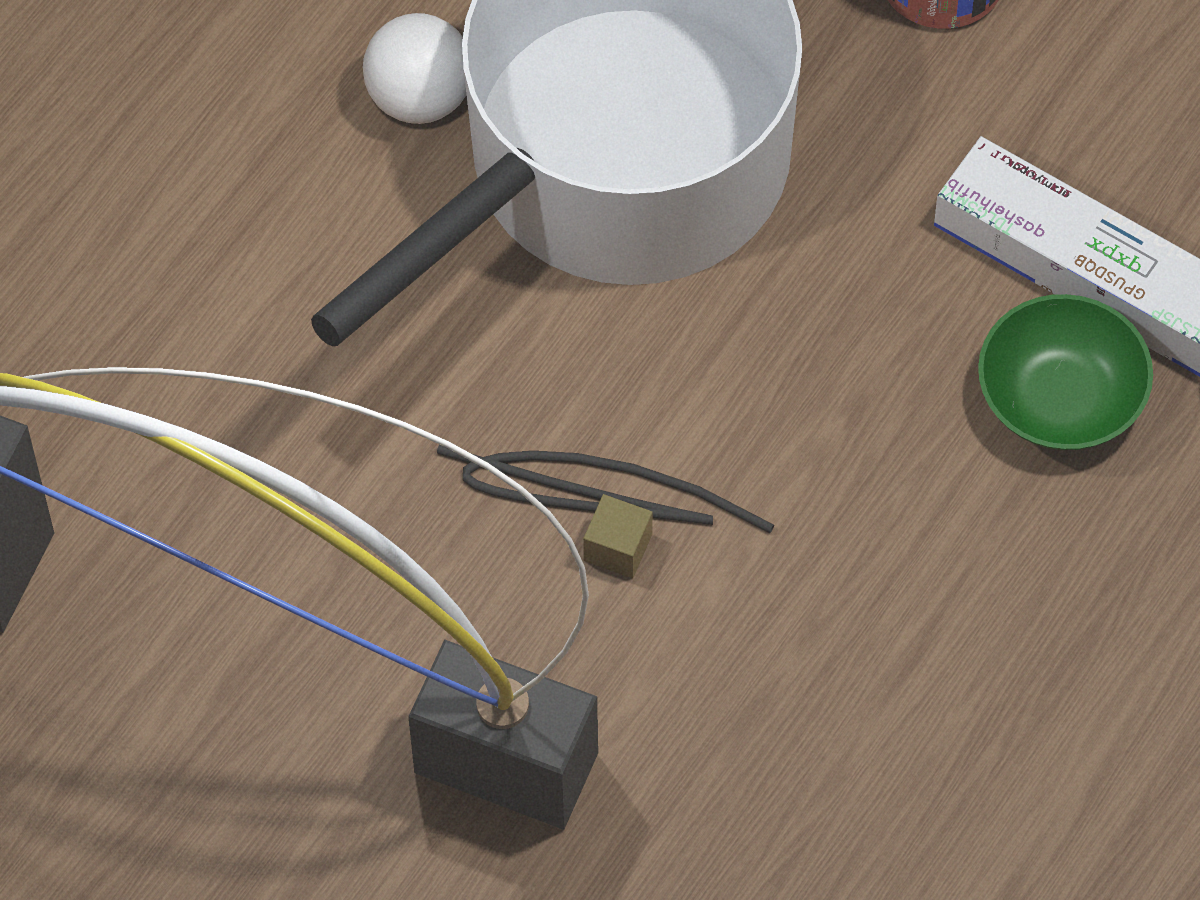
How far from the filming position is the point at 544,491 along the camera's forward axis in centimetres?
280.5

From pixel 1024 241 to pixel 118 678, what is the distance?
1.947ft

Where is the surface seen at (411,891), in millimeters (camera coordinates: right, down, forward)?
(-106, 249, 2693)

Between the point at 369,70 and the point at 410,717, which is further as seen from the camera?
the point at 369,70

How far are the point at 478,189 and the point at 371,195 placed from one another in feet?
0.51

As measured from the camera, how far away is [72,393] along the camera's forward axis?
2.50 metres

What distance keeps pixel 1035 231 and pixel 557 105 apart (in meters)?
0.31

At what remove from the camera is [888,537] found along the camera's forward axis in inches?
109.86

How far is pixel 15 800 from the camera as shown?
271.9 cm

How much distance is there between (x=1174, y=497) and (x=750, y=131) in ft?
1.14

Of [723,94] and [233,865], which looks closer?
[233,865]

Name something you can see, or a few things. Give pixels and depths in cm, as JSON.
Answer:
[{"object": "pot", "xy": [611, 140], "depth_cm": 290.8}]

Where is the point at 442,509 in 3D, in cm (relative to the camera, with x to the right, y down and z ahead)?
(-9.2, 3.5, 280.1)

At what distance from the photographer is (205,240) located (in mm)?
2883

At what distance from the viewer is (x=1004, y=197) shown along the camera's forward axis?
2.85m

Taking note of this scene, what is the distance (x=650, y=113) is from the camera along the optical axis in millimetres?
2916

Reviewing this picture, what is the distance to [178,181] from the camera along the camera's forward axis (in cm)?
290.2
